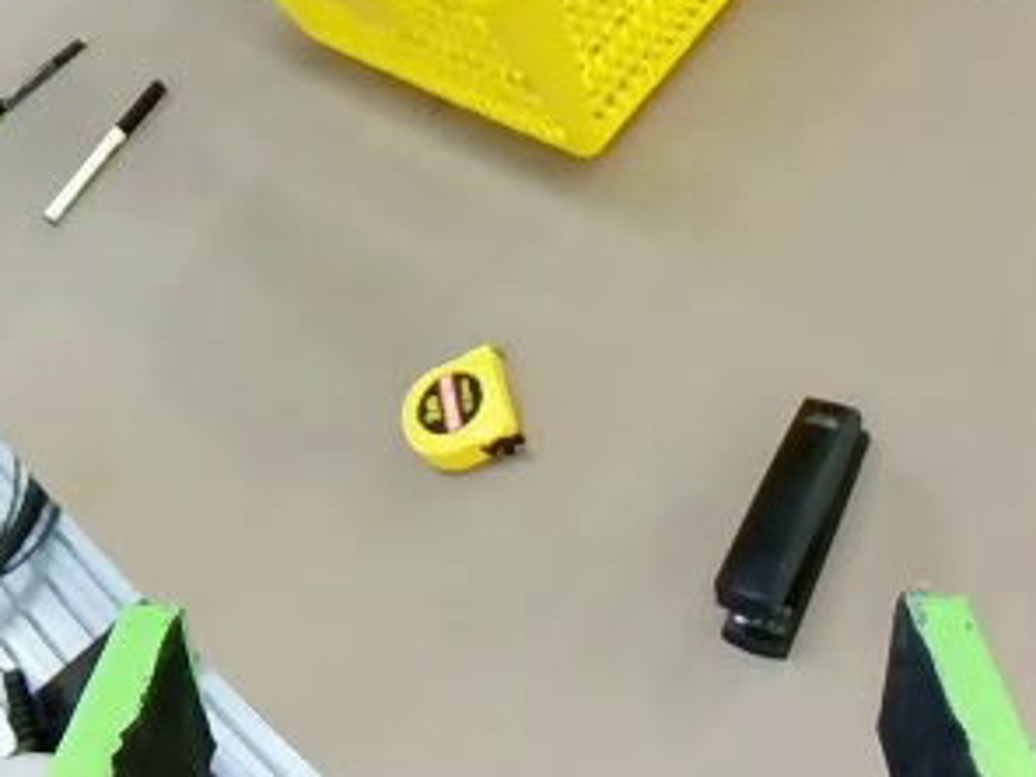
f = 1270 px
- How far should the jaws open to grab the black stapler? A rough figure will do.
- 40 millimeters
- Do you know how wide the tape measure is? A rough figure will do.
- 57 millimeters
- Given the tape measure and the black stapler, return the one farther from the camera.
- The tape measure
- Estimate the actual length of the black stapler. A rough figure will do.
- 120 millimeters
